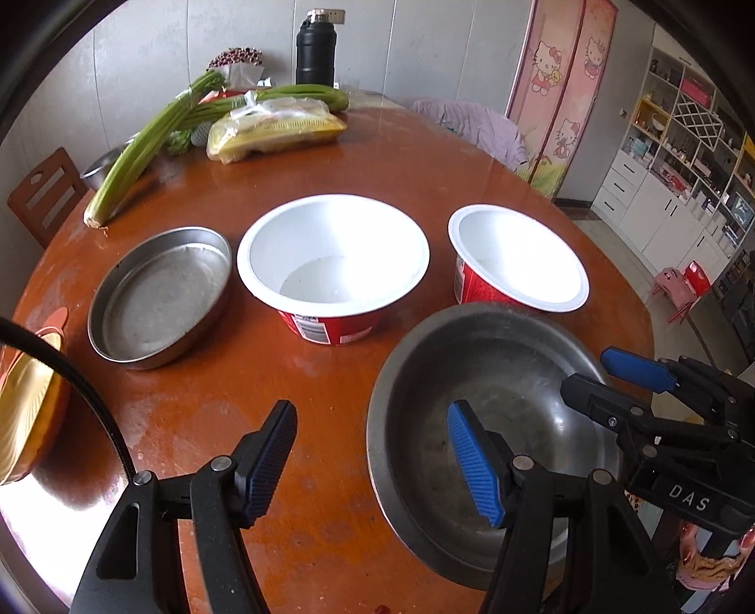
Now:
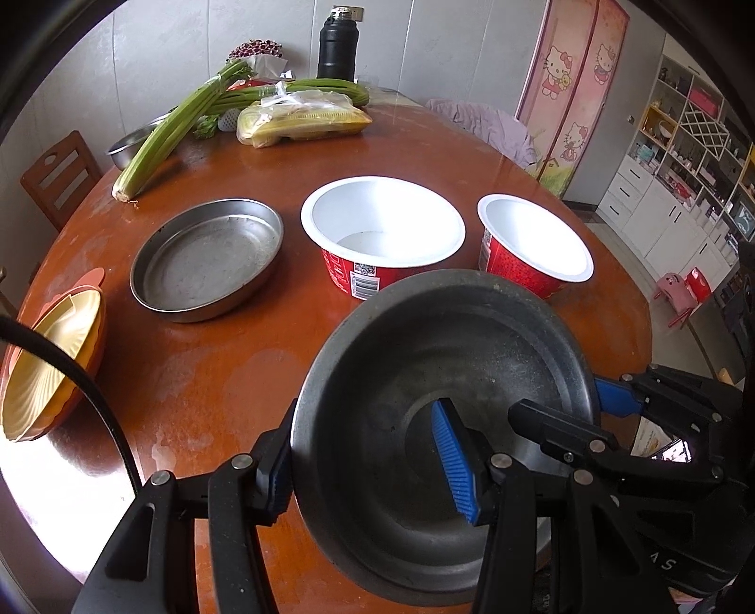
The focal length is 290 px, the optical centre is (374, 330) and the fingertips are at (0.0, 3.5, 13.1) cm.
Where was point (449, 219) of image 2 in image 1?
[414, 240]
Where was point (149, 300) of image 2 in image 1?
[107, 343]
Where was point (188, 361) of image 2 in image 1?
[142, 411]
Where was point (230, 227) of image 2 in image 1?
[186, 258]
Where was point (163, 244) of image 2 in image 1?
[122, 280]
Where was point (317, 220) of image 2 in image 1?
[256, 255]
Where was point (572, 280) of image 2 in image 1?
[560, 308]
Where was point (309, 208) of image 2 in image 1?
[248, 240]
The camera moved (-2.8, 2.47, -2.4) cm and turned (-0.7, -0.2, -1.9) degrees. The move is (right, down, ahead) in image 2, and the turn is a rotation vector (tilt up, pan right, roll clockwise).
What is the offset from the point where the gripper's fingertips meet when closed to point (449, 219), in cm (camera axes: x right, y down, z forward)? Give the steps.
Same point in image 1: (414, 240)
Lens distortion: too large to triangulate
Estimated depth ≈ 19.0 cm
Right of the camera ≈ 5.3 cm
Down from the camera ≈ -7.8 cm
Offset = (right, down, depth) − fingertips = (5.3, -7.8, 19.0) − (0.0, 3.5, 13.1) = (5.3, -11.3, 5.9) cm
Would closing now pinch that exact spot? no
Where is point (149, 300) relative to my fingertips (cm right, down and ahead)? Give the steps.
Same point in image 1: (107, 343)
Lens distortion: too large to triangulate
Estimated depth ≈ 17.8 cm
Right of the camera ≈ -17.9 cm
Down from the camera ≈ -2.4 cm
Offset = (right, down, depth) − fingertips = (-17.9, -2.4, 17.8) − (0.0, 3.5, 13.1) = (-17.9, -5.9, 4.7) cm
Would closing now pinch that exact spot? no
